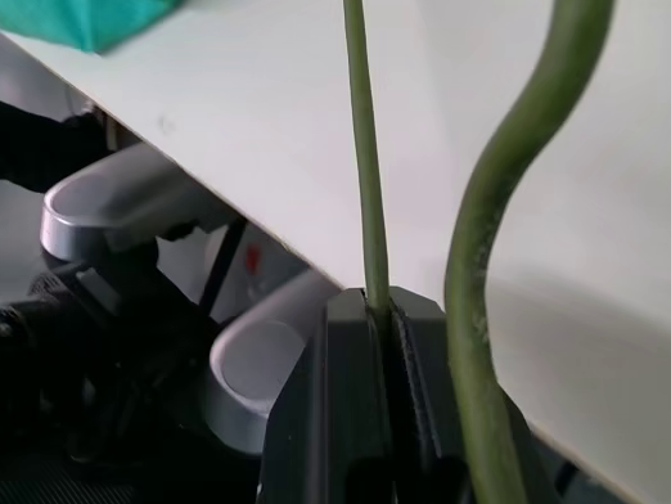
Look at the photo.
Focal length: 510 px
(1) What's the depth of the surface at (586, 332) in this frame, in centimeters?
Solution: Roughly 11.3 cm.
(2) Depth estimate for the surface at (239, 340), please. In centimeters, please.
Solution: Maybe 32.8 cm.
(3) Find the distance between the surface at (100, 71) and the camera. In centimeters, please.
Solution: The camera is 21.1 cm from the surface at (100, 71).
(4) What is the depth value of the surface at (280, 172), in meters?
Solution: The depth is 0.165 m.
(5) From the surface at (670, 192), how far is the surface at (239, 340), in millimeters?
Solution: About 267 mm, straight-line.
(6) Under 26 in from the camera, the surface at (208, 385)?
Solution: Yes.
